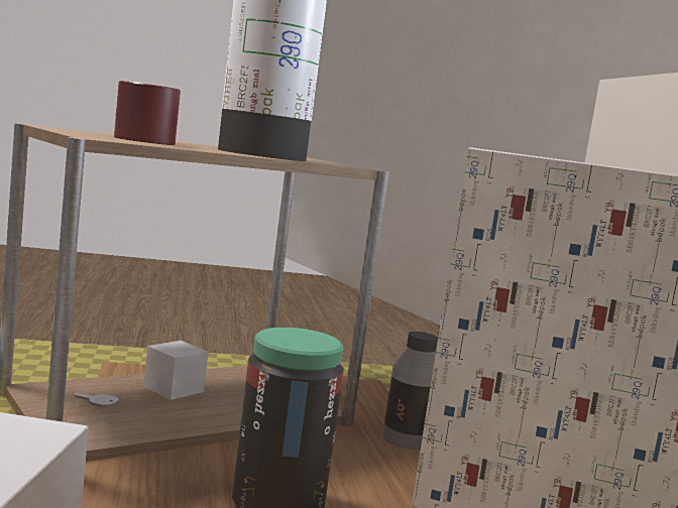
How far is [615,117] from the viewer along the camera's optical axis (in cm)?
98.7

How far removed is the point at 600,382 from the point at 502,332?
0.069 meters

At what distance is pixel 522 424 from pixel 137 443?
0.344 m

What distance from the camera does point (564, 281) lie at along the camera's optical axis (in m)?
0.485

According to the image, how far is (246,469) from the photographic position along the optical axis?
576 millimetres

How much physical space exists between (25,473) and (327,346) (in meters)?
0.230

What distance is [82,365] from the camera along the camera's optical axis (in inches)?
34.46

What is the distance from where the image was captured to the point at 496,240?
1.623 feet

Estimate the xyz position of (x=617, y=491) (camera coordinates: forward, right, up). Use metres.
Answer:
(0.490, 0.181, -0.154)

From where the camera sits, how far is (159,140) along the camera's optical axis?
68.0 cm

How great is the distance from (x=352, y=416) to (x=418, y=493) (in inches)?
10.63

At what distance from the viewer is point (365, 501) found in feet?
2.084

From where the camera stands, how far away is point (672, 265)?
1.527 feet

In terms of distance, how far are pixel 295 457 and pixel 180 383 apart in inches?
10.09

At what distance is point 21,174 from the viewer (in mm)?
721

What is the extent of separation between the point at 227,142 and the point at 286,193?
190 mm

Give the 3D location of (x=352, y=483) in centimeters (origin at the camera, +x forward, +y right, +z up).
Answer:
(66.6, 1.2, -20.3)

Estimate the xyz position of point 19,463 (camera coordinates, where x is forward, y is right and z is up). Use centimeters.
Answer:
(44.7, -18.9, -12.4)
